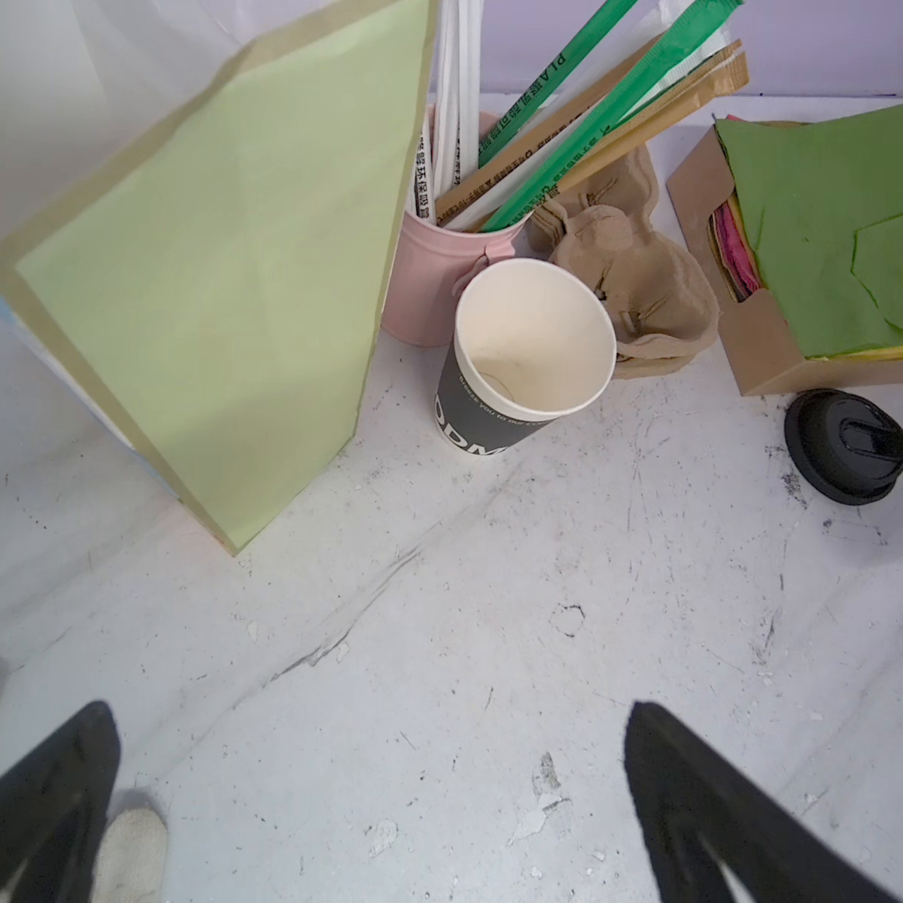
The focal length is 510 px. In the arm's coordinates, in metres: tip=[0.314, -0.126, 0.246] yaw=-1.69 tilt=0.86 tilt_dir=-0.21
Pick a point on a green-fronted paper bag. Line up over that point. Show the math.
Green-fronted paper bag: pixel (216, 296)
Where the gripper would land: (329, 691)
Offset right in the picture ≈ -0.039 m
Offset up in the picture ≈ 0.090 m
Picture right, in the arm's axes = (cos(yaw), sin(yaw)) = (cos(-1.69), sin(-1.69)) = (-0.119, -0.993)
Picture up, in the arm's axes = (-sin(yaw), cos(yaw)) = (0.993, -0.119)
Move = offset right × picture right + offset up × picture up = -0.039 × (-0.119, -0.993) + 0.090 × (0.993, -0.119) = (0.094, 0.028) m
Target = tip + move = (0.314, -0.126) + (0.094, 0.028) = (0.408, -0.098) m
Length of the move = √(0.094² + 0.028²) = 0.098 m
Lined up before the move (within 0.02 m)? 0.098 ≥ 0.02, so no
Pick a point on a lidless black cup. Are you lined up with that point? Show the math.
Lidless black cup: pixel (529, 351)
Where the gripper would land: (329, 691)
Offset right in the picture ≈ 0.124 m
Offset up in the picture ≈ 0.194 m
Picture right, in the arm's axes = (cos(yaw), sin(yaw)) = (cos(-1.69), sin(-1.69)) = (-0.119, -0.993)
Picture up, in the arm's axes = (-sin(yaw), cos(yaw)) = (0.993, -0.119)
Move = offset right × picture right + offset up × picture up = 0.124 × (-0.119, -0.993) + 0.194 × (0.993, -0.119) = (0.178, -0.146) m
Target = tip + move = (0.314, -0.126) + (0.178, -0.146) = (0.492, -0.272) m
Length of the move = √(0.178² + (-0.146)²) = 0.230 m
Lined up (within 0.02 m)? 0.230 ≥ 0.02, so no
